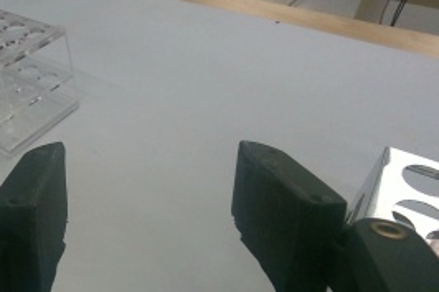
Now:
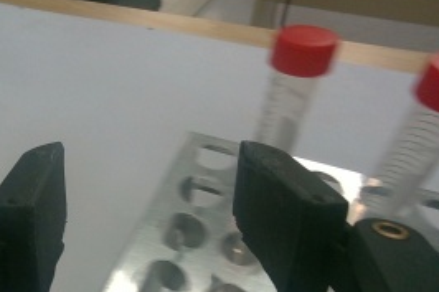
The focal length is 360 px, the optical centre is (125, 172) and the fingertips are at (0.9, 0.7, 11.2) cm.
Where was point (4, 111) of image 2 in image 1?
[128, 97]
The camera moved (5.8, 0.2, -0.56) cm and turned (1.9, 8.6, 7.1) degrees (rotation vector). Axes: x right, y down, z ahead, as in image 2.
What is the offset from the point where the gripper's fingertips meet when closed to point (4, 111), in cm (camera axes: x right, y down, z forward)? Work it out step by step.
Match in image 1: (128, 97)
Lens distortion: small
Corrected for the turn = (128, 97) rotated by (-1.9, -8.6, -7.1) degrees = (65, 112)
Disparity in x = 65 - 4 = 61 px
Pixels from centre = 65 - 125 = -60 px
Depth = (focal length · move right - pixels from centre · move ahead) / disparity = (360 · 5.8 - (-60) · (-0.56)) / 61 = (2088 - 33.6) / 61 = 2054.4 / 61 = 33.7 cm
Right of the camera = (x - centre x) · depth / focal length = (4 - 125) · 33.7 / 360 = -11.3 cm
Down from the camera = (y - centre y) · depth / focal length = (111 - 172) · 33.7 / 360 = -5.7 cm
From the fingertips = (right, down, depth) - fingertips = (-11.3, -5.7, 33.7) - (0.9, 0.7, 11.2) = (-12.2, -6.4, 22.5) cm
Is that point where the fingertips would close? no
